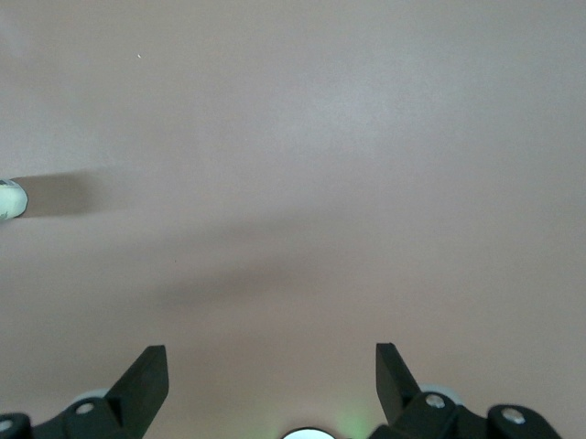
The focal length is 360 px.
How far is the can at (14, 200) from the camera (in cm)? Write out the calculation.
True size ~ 6.7 cm
Edge pixels: (14, 181), (14, 218)
Apparent size = 218 - 181 = 37 px
Depth = focal length * true size / apparent size = 360 * 6.7 / 37 = 65.2 cm
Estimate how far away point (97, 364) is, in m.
0.712
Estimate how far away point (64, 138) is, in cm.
63.0
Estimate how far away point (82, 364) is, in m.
0.713
